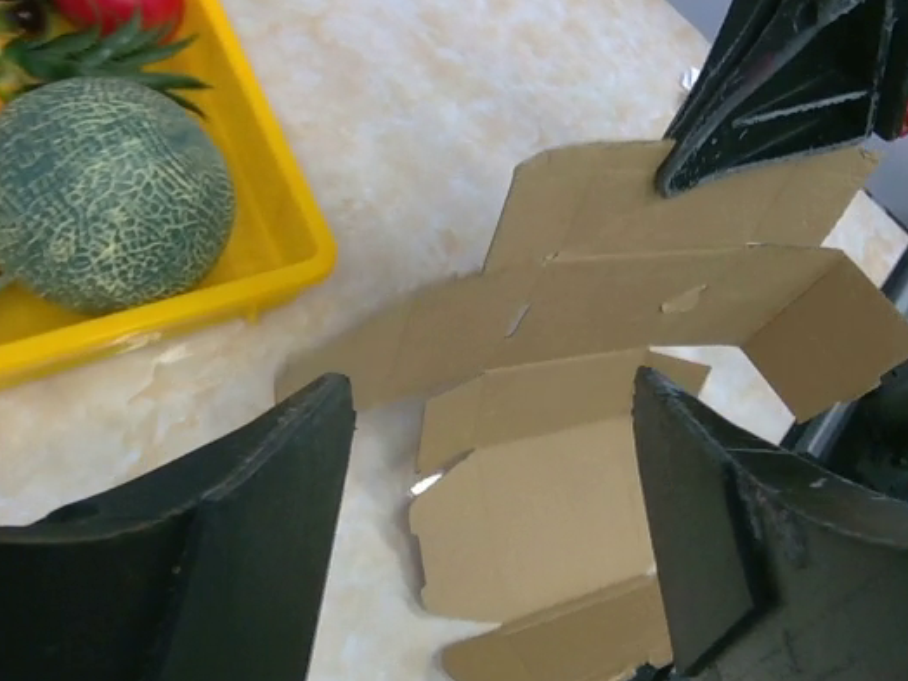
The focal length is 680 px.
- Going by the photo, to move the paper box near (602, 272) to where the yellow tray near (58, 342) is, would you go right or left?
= left
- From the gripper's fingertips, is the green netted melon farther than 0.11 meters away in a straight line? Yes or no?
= Yes
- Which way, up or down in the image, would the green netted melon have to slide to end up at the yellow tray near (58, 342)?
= down
